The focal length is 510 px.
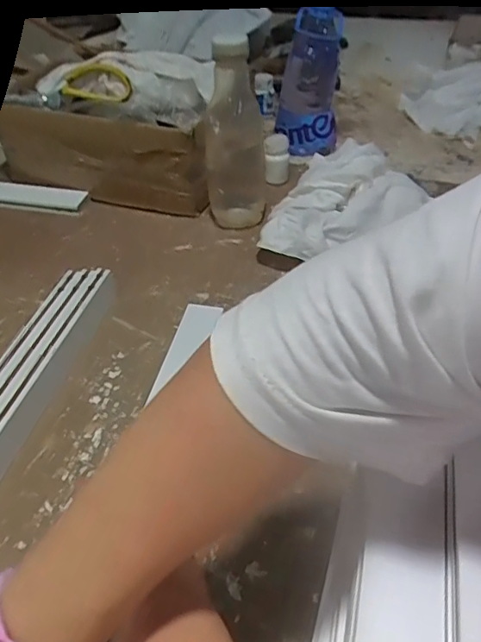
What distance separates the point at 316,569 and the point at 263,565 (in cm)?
4.0

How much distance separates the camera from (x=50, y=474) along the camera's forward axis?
44.1cm

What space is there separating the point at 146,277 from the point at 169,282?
0.035 m

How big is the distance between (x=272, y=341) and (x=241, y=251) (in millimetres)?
472

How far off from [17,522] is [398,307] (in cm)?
36.7

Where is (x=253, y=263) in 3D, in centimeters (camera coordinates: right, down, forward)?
(1.7, -7.2, 63.9)

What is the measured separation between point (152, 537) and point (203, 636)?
6.7 cm

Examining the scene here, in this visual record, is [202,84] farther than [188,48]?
No

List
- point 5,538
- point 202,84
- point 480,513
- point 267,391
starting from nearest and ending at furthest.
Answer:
point 267,391 → point 480,513 → point 5,538 → point 202,84

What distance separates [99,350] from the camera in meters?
0.547

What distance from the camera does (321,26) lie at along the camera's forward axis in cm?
79.8

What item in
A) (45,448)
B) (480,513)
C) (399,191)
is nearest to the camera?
(480,513)

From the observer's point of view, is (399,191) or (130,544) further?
(399,191)

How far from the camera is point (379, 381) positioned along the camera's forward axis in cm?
20.5

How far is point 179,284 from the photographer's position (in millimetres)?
608

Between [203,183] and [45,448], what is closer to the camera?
[45,448]

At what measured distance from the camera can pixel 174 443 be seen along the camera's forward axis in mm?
218

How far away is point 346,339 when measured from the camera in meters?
0.202

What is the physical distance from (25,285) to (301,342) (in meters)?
0.500

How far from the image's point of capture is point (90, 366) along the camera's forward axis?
534 millimetres

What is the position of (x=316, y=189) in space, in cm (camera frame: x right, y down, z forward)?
(9.9, -17.0, 65.7)

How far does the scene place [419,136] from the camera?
84.3 cm

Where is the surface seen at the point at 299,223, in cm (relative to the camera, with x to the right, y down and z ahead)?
(7.0, -11.5, 59.9)
